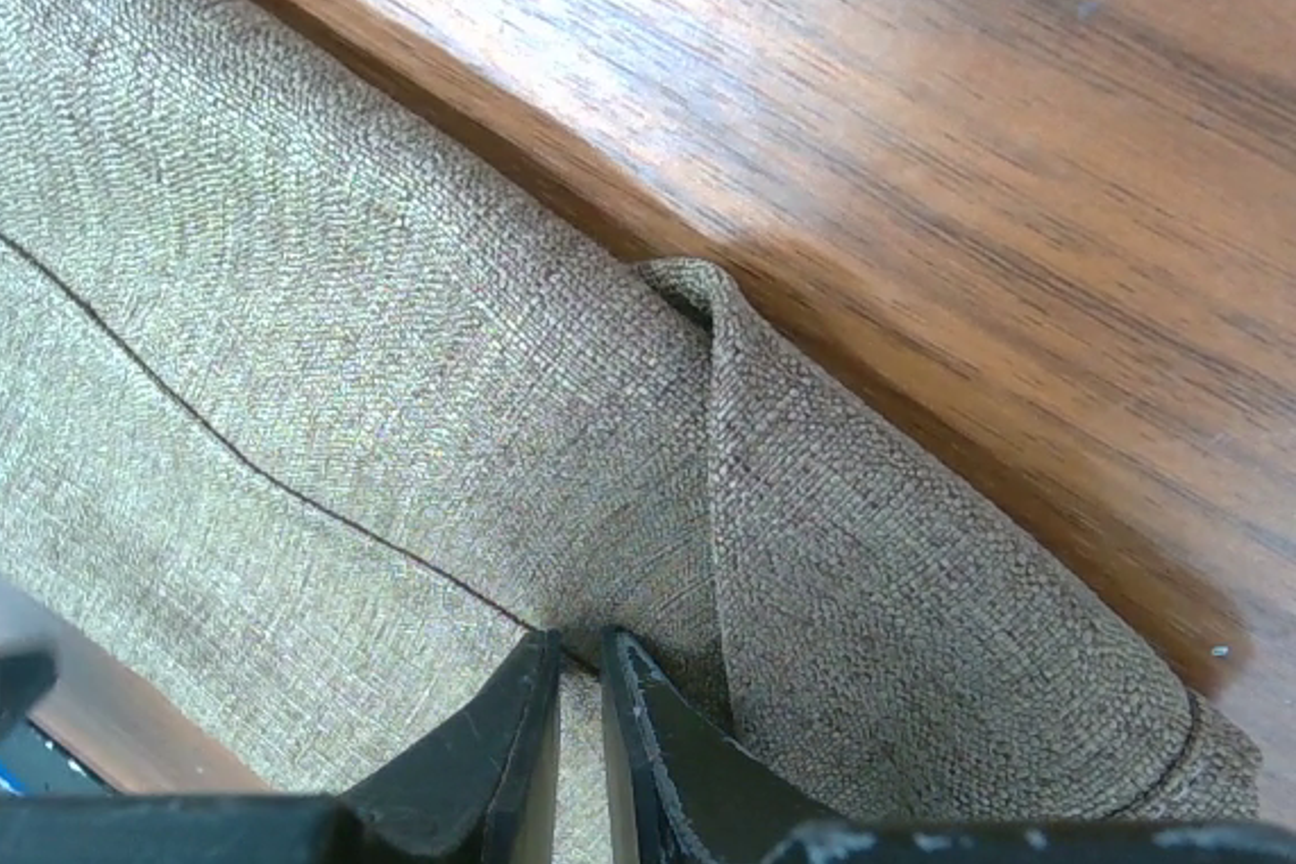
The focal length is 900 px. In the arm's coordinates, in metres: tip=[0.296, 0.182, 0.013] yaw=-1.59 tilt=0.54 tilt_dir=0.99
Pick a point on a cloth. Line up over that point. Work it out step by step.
Cloth: pixel (219, 352)
Going straight down, the gripper lands at: (579, 649)
Offset right in the picture: about -0.061 m
Offset up in the picture: about 0.044 m
Picture right, in the arm's axes = (cos(yaw), sin(yaw)) = (cos(-1.59), sin(-1.59)) = (-0.019, -1.000)
Picture up, in the arm's axes = (-sin(yaw), cos(yaw)) = (1.000, -0.019)
Move = offset right * picture right + offset up * picture up = -0.061 * (-0.019, -1.000) + 0.044 * (1.000, -0.019) = (0.045, 0.060) m
Goal = tip + move = (0.296, 0.182) + (0.045, 0.060) = (0.341, 0.242) m
Distance to move = sqrt(0.045^2 + 0.060^2) = 0.075 m
Lined up already (within 0.02 m)? 0.075 >= 0.02, so no
